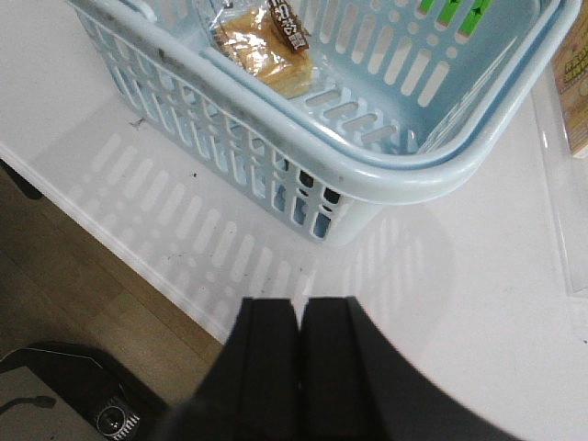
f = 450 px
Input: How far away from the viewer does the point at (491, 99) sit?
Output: 0.232 m
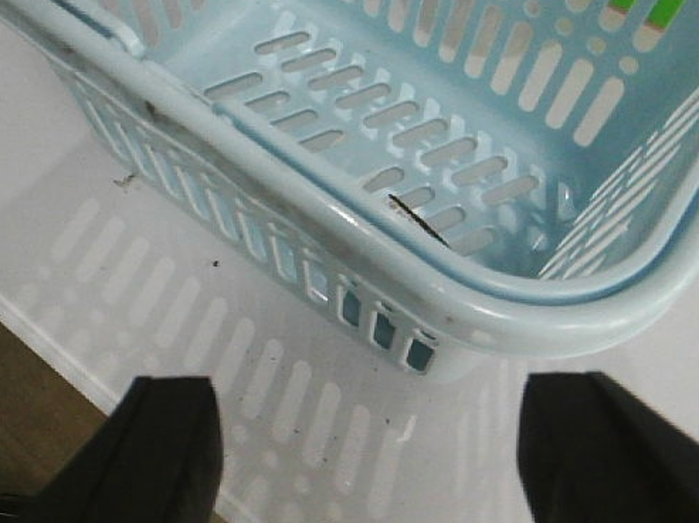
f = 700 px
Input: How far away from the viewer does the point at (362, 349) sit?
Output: 0.374 m
